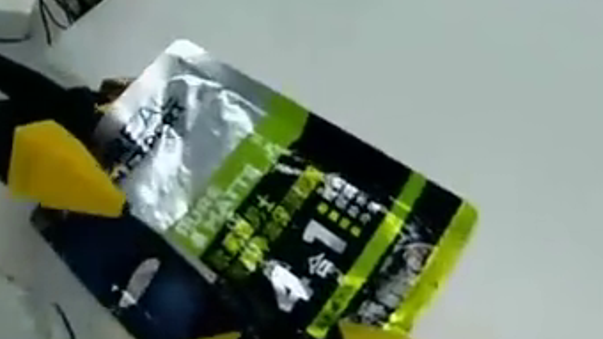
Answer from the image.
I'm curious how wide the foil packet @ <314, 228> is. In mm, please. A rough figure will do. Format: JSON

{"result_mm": 72}

